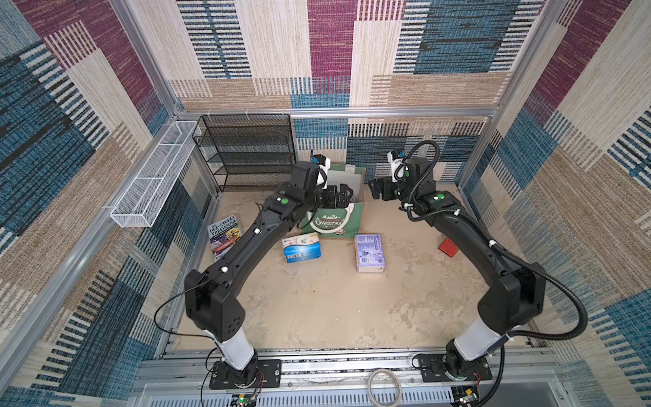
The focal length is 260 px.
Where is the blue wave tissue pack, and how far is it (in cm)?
(303, 247), 92.2 cm
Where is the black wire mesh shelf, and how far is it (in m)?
(237, 149), 1.110 m
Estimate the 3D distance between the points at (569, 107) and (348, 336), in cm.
90.3
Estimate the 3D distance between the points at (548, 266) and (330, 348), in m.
0.71
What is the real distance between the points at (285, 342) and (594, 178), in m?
0.95
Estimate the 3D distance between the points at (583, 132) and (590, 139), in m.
0.03
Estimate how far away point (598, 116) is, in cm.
62.1
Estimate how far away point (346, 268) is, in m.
0.96
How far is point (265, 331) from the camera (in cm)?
83.0
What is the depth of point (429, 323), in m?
0.84
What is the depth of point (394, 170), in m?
0.73
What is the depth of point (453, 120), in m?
1.01
